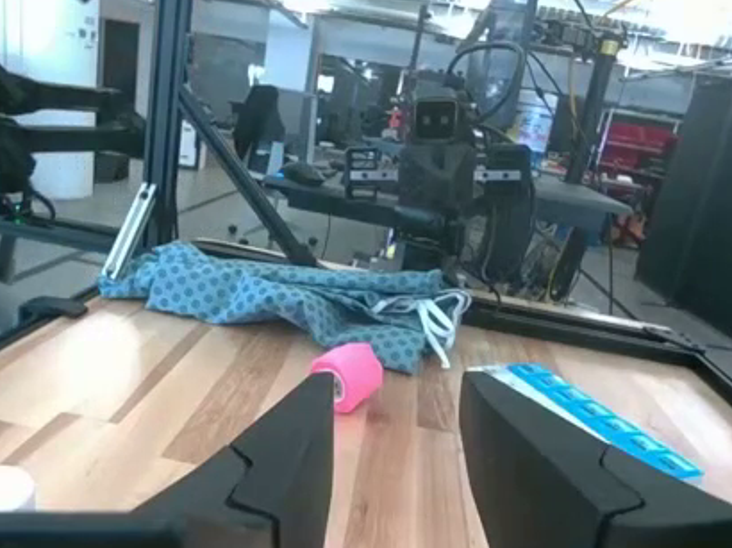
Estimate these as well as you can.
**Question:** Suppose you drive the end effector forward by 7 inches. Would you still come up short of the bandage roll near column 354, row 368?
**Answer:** Yes.

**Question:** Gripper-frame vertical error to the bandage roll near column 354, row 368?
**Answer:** Down 7.1 inches.

